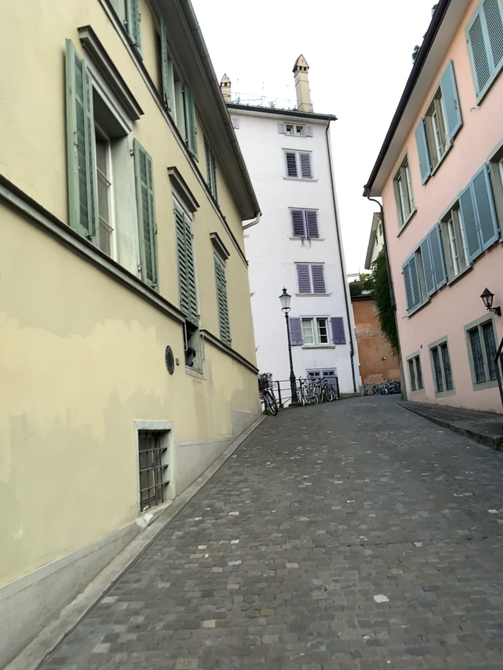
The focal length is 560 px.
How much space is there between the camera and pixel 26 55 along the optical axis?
396 cm

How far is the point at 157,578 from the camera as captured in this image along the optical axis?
3.89 metres

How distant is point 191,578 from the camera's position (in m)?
3.86

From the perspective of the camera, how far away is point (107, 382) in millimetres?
4656

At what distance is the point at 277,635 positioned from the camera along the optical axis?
3049 millimetres

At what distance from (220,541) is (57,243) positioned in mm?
2689

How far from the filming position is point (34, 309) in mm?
3564

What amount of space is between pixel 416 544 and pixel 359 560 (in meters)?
0.55

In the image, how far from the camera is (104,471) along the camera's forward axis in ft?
14.5

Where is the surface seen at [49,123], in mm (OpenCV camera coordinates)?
(-1508, -1564, 4164)

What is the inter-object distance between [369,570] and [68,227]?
10.8 ft

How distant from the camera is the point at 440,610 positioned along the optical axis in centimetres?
324

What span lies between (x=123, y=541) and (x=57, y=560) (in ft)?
3.64

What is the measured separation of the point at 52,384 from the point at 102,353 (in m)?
0.93

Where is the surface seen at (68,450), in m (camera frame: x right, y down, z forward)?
(-1.25, 0.79, 3.79)

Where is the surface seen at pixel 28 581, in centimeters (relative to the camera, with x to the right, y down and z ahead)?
(-126, 140, 315)

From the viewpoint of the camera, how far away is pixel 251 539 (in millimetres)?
4621
